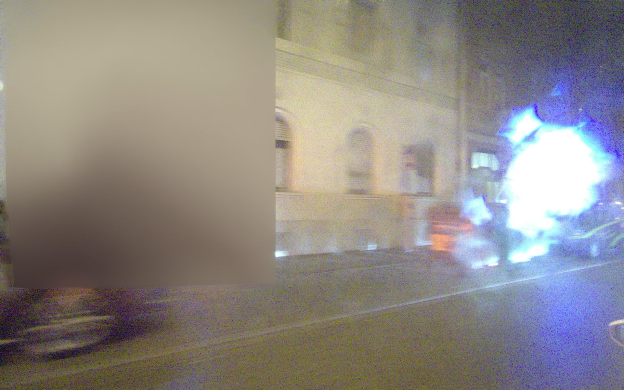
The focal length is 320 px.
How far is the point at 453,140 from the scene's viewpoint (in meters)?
11.9

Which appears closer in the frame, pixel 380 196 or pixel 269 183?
pixel 269 183

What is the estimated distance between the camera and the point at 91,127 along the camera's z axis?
20.5ft

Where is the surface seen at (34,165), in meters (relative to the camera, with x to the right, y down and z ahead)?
(-5.07, -0.55, 5.80)

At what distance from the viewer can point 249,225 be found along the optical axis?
7775 millimetres

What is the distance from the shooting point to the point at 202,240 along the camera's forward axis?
7183 millimetres

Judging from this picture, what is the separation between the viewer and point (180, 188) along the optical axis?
707 centimetres

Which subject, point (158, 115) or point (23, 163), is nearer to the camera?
point (23, 163)

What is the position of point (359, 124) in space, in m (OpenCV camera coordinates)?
(1.39, -2.15, 9.82)

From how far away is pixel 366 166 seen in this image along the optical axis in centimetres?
1017

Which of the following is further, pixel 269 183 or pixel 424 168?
pixel 424 168

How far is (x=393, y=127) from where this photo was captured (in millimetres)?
10314

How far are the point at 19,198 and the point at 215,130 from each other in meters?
3.76

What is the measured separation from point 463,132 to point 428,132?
1.70 m

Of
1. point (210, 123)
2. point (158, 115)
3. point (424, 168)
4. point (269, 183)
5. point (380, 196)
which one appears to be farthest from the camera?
point (424, 168)

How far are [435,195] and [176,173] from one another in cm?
851

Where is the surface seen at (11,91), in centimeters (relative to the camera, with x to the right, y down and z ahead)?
(-533, -178, 563)

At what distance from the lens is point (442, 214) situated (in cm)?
671

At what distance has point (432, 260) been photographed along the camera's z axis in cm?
705

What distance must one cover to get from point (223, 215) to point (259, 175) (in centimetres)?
150

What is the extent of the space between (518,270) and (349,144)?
17.7 ft

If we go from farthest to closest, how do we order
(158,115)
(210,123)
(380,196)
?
1. (380,196)
2. (210,123)
3. (158,115)

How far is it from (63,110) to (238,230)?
406 centimetres
